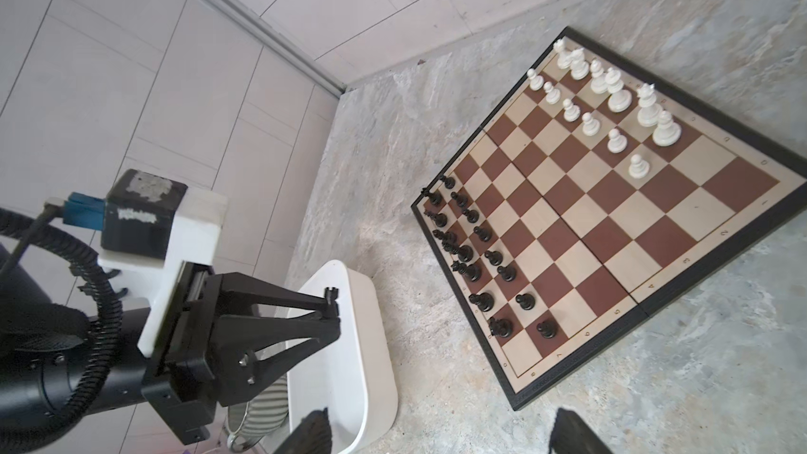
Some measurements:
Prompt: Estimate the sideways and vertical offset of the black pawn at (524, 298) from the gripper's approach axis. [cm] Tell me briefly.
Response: Move the gripper 8.7cm right and 9.8cm down.

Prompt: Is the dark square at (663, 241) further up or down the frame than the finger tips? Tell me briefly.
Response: In the frame, the dark square at (663, 241) appears further up.

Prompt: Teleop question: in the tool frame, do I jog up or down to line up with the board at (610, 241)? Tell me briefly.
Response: Go down.

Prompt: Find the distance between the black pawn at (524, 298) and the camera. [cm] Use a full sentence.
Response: Looking through the camera, the black pawn at (524, 298) is about 31.5cm away.

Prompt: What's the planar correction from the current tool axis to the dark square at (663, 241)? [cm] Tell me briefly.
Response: Move 19.2cm right and 2.9cm down.

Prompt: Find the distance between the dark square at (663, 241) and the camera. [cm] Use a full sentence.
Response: Looking through the camera, the dark square at (663, 241) is about 26.8cm away.

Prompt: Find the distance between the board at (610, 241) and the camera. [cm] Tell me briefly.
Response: Looking through the camera, the board is about 29.4cm away.

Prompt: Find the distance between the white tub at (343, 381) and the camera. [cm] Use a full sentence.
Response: Looking through the camera, the white tub is about 49.4cm away.

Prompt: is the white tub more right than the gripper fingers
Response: nope

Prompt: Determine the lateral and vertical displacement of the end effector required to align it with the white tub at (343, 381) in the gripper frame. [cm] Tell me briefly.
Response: Shift 14.3cm left and 30.8cm down.

